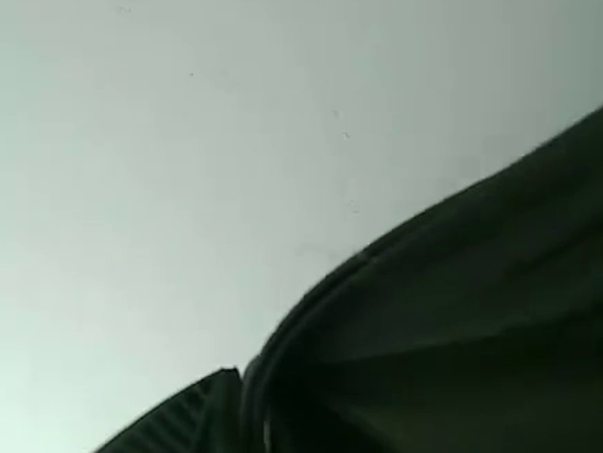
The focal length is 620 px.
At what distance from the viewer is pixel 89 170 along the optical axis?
295 mm

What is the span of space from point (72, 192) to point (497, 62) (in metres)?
0.206

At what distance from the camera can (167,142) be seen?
0.293 meters

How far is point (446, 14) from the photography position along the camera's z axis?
11.34 inches

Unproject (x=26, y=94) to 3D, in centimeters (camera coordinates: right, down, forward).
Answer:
(-12.7, -6.1, 28.9)

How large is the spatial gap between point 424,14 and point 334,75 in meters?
0.047

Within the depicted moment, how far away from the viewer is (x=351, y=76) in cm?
29.1

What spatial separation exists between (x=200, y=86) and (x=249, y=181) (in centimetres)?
4.8

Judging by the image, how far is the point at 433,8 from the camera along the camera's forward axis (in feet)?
0.943

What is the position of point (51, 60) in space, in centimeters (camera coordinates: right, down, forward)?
(-11.4, -7.5, 28.7)

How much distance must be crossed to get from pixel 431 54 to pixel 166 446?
235 mm

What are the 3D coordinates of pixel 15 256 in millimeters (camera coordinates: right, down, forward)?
(-140, 14, 300)

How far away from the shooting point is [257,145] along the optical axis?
295mm

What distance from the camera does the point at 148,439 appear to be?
0.337 ft

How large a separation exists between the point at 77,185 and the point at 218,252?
0.074 metres

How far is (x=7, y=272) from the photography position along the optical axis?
30.2cm

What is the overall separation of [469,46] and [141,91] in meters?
0.150

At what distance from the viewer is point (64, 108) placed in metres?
0.290
